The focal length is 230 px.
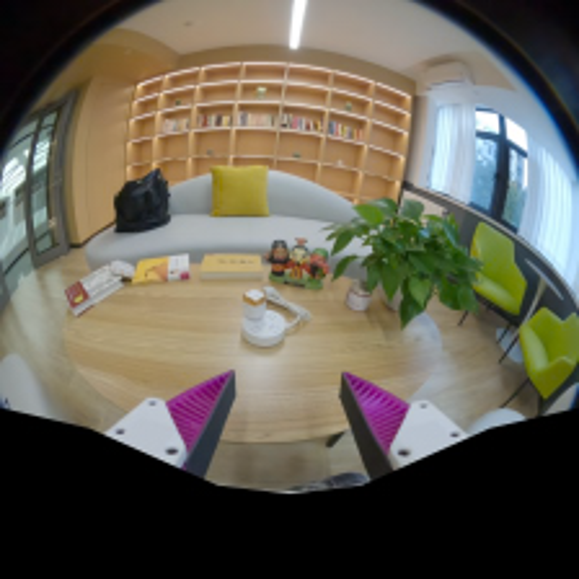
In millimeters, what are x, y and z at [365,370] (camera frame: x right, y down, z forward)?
(166, 180, 453)

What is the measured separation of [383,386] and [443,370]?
96.2 cm

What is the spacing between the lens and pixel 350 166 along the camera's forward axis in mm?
2666

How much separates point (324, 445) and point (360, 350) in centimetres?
48.8

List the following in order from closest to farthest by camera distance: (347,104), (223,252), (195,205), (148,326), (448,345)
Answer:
(148,326) < (223,252) < (448,345) < (195,205) < (347,104)

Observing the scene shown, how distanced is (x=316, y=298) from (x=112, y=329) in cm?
58.0

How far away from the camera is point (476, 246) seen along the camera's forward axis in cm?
145.7

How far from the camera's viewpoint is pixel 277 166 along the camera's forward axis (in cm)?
260.6

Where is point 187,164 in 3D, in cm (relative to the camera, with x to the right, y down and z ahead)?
(-129.2, -157.1, 232.1)

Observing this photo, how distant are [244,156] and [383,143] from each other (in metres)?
1.929

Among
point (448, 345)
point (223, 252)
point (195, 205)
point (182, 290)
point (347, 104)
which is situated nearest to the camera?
point (182, 290)

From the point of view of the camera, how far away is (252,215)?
57.23 inches

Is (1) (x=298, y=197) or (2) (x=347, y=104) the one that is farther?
(2) (x=347, y=104)

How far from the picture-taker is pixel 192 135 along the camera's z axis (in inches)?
84.37

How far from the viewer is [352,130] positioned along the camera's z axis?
238.3 centimetres

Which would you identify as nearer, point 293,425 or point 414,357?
point 293,425

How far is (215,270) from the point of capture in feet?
2.256

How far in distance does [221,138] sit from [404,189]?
8.488ft

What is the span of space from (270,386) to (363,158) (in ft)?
9.806

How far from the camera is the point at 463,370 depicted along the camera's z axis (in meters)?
1.010

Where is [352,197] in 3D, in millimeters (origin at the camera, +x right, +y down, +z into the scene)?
(867, -1252, 2859)

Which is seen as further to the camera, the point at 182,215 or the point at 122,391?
the point at 182,215

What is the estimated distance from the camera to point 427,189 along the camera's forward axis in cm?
225.2
